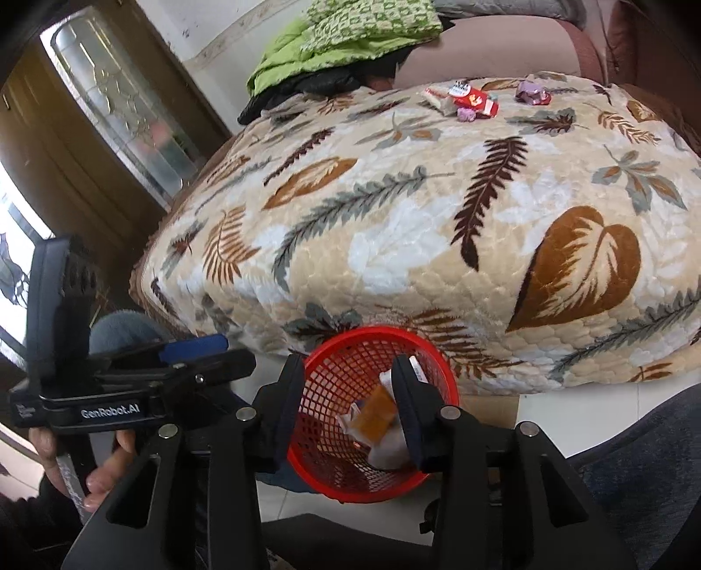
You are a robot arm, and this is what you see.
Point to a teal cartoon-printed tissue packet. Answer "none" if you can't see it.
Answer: none
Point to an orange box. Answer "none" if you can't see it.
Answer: column 375, row 418
